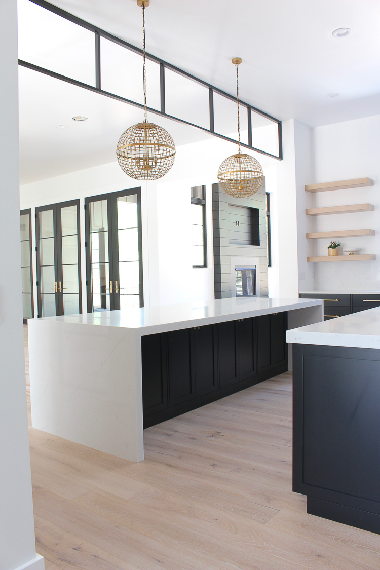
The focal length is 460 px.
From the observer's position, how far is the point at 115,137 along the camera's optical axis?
6215mm

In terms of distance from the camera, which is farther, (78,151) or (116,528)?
(78,151)

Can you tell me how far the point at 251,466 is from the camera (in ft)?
8.30

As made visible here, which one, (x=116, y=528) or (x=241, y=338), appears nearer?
(x=116, y=528)

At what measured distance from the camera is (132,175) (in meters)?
3.53

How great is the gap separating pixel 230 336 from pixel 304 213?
2.72 metres

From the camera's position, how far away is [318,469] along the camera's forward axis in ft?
6.47

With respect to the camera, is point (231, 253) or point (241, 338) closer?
point (241, 338)

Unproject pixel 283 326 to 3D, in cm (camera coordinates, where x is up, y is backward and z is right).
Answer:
(-44, -491, 101)

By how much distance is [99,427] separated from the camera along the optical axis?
9.30 ft

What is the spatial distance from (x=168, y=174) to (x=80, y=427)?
4.89 m

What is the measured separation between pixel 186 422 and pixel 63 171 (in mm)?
6148

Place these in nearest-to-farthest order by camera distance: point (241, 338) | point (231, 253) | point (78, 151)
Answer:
point (241, 338) < point (78, 151) < point (231, 253)

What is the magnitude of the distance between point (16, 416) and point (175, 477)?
1.17 metres

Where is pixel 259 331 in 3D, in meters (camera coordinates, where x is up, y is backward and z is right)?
(-0.46, -4.52, 0.69)

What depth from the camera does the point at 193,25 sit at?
361 centimetres

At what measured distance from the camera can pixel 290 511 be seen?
2043 mm

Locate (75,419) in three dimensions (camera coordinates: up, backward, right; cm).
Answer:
(-88, -300, -75)

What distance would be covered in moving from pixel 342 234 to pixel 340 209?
1.05 feet

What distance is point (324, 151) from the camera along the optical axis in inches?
245

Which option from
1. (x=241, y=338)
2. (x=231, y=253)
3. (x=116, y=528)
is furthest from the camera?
(x=231, y=253)

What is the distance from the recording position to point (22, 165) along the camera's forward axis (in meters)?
7.61

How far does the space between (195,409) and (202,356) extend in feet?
1.39
